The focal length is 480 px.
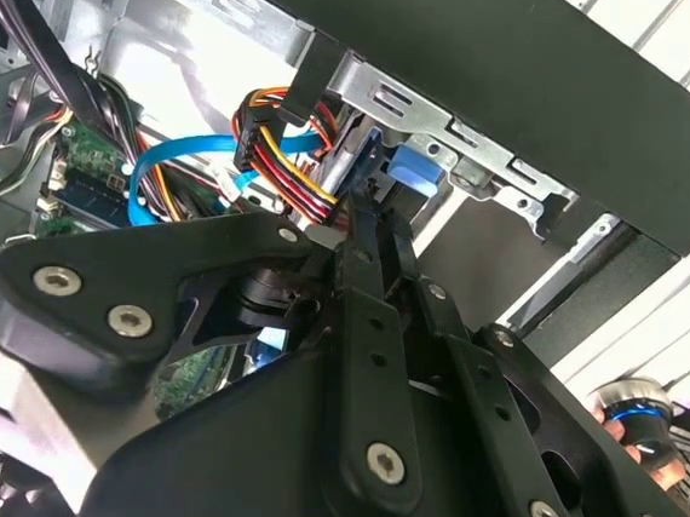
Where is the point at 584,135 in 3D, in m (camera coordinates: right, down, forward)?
(0.065, -0.034, 0.130)

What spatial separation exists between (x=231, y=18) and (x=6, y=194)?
30.6 centimetres

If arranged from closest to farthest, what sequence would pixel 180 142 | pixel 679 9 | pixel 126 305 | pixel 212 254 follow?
1. pixel 126 305
2. pixel 212 254
3. pixel 180 142
4. pixel 679 9

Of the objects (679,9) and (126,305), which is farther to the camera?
(679,9)

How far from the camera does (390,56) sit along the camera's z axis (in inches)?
4.77

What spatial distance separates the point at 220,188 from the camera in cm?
26.8

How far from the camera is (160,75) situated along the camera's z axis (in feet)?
0.975

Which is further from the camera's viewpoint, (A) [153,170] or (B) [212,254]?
(A) [153,170]

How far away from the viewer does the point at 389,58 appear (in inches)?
4.79

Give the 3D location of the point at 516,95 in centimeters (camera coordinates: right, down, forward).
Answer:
(4.5, -4.3, 12.5)

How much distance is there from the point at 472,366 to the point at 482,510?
2.9 centimetres

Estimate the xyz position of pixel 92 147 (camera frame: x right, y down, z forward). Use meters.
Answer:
(-0.165, -0.073, 0.308)

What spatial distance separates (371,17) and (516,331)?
0.386 ft

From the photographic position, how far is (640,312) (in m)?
0.380

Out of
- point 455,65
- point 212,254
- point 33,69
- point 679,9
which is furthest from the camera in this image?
point 679,9

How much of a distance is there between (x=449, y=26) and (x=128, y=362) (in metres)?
0.104

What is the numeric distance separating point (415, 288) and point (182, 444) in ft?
0.259

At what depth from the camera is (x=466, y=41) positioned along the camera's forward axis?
0.118 m

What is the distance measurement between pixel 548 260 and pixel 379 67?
0.089 m

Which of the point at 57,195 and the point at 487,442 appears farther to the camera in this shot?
the point at 57,195

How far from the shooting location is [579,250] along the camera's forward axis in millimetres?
157

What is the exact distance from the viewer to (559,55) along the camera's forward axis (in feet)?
0.391

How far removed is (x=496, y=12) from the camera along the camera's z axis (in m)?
0.115
